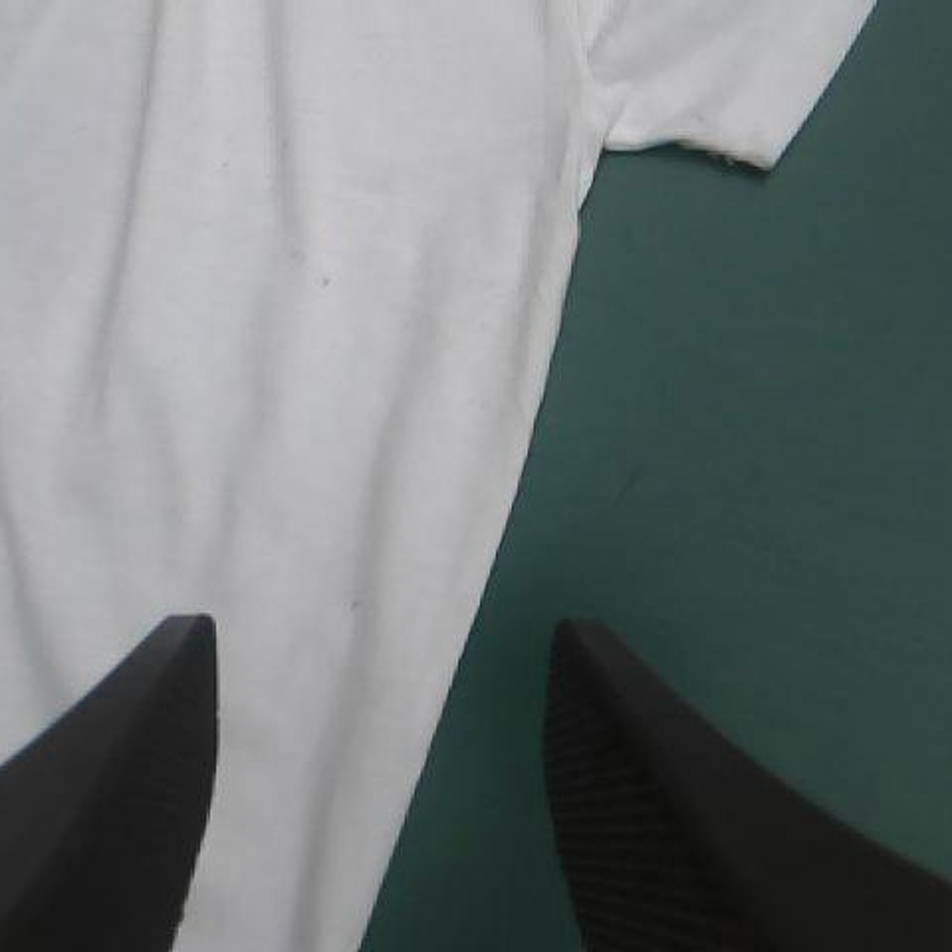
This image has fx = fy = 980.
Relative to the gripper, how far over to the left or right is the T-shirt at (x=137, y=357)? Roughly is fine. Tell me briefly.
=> 0.08 meters left to line up with the T-shirt at (x=137, y=357).
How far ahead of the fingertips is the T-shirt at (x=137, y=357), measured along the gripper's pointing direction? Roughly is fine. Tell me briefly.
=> 0.22 meters or so.
